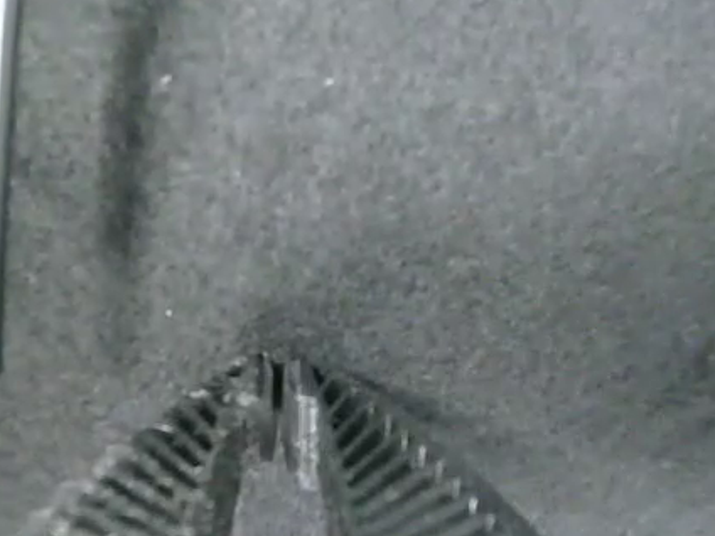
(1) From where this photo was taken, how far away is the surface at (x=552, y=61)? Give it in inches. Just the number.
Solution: 4.0
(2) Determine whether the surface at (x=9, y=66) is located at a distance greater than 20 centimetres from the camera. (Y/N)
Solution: N.
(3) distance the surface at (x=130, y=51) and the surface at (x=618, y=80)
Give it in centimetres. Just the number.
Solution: 6.3
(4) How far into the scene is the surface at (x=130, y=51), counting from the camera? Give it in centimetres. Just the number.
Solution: 9.9
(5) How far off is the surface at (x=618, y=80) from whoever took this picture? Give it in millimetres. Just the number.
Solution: 101
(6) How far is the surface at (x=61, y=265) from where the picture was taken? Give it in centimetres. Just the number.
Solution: 11.1
